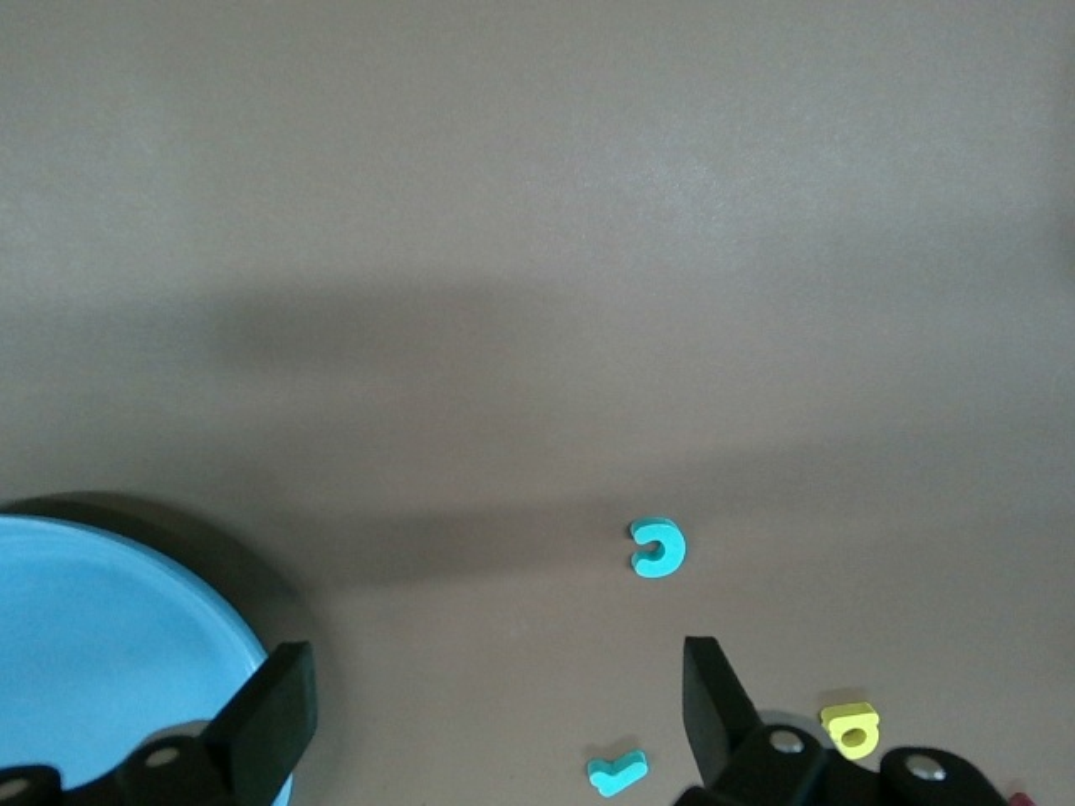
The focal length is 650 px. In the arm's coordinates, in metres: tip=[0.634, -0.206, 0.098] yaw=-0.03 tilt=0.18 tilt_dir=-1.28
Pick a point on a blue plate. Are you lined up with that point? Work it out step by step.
Blue plate: pixel (101, 657)
Going straight down, the gripper lands at: (502, 495)
Gap right in the image ≈ -0.170 m
Gap up in the image ≈ -0.062 m
Image right, in the arm's axes = (cos(yaw), sin(yaw)) = (cos(-0.03), sin(-0.03)) = (1.000, -0.030)
Image up, in the arm's axes = (-sin(yaw), cos(yaw)) = (0.030, 1.000)
Move = gap right × image right + gap up × image up = -0.170 × (1.000, -0.030) + (-0.062) × (0.030, 1.000) = (-0.172, -0.057) m
New position = tip + move = (0.634, -0.206) + (-0.172, -0.057) = (0.462, -0.263) m
Length of the move = √((-0.172)² + (-0.057)²) = 0.181 m
Lined up (within 0.02 m)? 0.181 ≥ 0.02, so no
